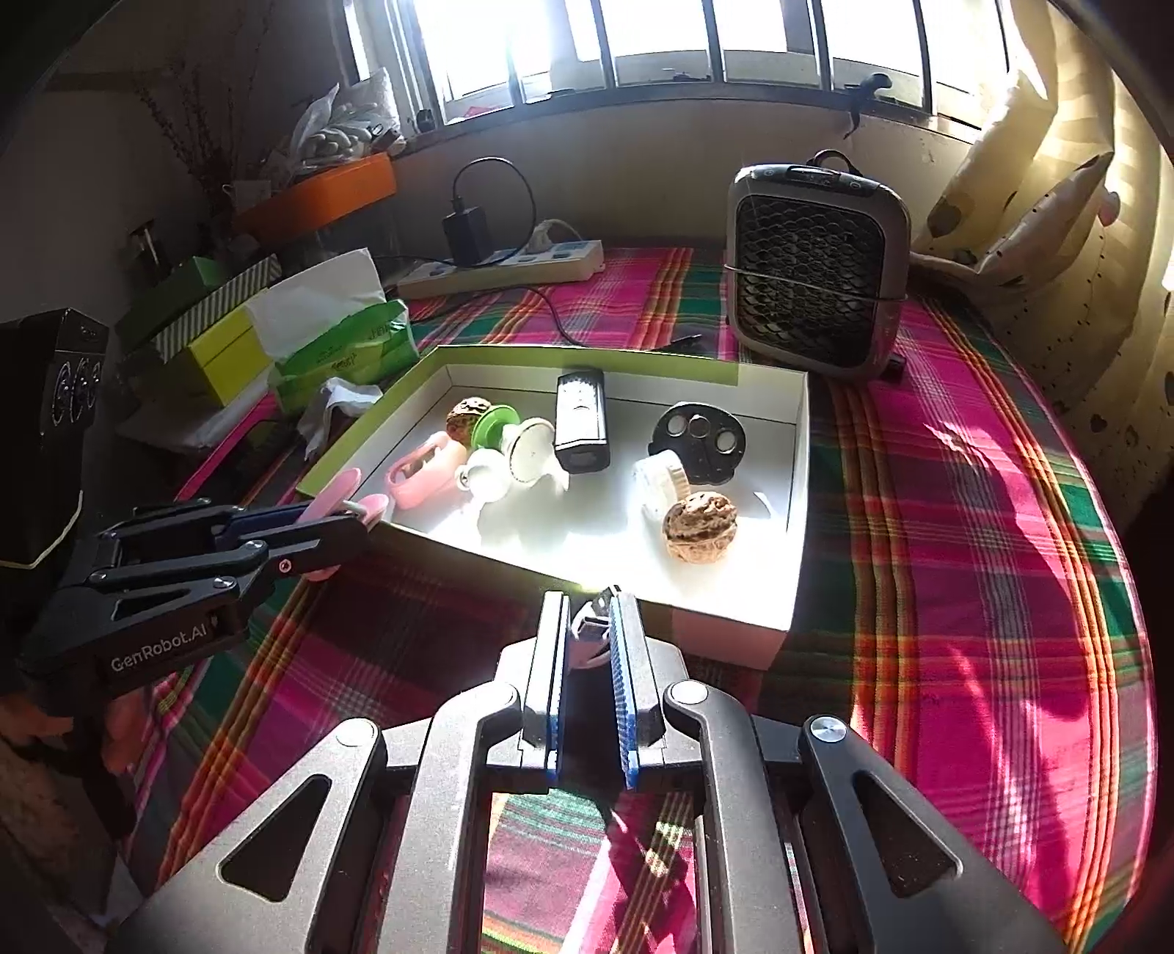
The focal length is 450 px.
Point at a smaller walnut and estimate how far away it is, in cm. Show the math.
Location: (698, 528)
Endpoints: (662, 527), (736, 527)
Size in pixels = 736 − 662 = 74 px
Real size ≈ 2.9 cm
Distance = focal length × real size / size in pixels = 450 × 2.9 / 74 = 17.6 cm
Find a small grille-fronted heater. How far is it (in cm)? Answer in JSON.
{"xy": [817, 246], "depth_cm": 20.3}
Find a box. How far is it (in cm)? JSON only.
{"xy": [585, 534], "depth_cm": 20.5}
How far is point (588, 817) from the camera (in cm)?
12.3
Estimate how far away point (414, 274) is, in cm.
50.4
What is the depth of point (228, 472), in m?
0.304
